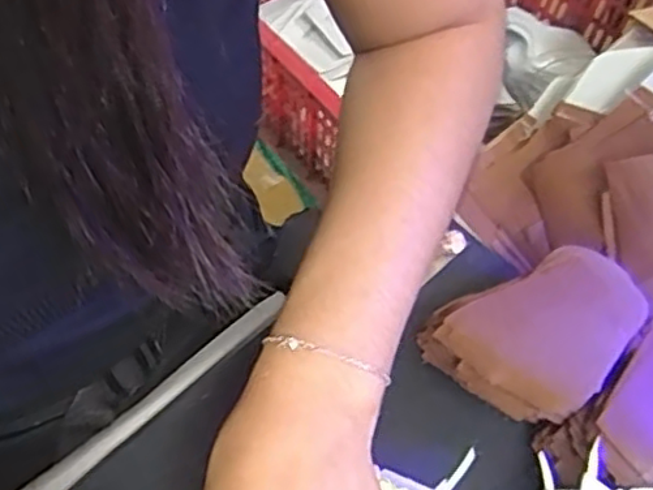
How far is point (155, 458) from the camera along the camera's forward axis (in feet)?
1.175

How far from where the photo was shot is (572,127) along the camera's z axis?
17.82 inches

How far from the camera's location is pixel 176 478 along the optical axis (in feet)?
1.147

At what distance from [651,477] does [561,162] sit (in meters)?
0.196

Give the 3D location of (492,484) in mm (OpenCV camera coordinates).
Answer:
(77, 112, 360)

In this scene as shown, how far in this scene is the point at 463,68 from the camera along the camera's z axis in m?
0.349

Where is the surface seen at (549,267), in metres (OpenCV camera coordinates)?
(0.103, 0.011, 0.359)

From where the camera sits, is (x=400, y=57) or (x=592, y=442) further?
(x=400, y=57)

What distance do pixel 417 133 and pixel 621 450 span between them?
15.8 cm

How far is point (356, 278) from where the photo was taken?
12.42 inches

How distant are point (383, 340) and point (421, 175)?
0.246ft

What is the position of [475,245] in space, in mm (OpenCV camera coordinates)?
(82, 0, 426)

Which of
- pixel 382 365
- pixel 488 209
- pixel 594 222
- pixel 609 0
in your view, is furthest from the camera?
pixel 609 0

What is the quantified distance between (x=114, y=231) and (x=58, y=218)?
17 millimetres

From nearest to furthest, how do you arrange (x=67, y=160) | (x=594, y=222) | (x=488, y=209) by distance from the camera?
(x=67, y=160) → (x=594, y=222) → (x=488, y=209)

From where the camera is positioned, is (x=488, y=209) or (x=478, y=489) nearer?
(x=478, y=489)

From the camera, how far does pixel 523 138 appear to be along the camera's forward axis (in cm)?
49.0

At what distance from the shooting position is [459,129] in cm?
34.8

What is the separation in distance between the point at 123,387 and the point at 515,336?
194 millimetres

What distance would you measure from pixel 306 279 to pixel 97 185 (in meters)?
0.118

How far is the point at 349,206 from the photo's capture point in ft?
1.097

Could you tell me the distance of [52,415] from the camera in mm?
371

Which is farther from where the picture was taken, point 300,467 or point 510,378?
point 510,378
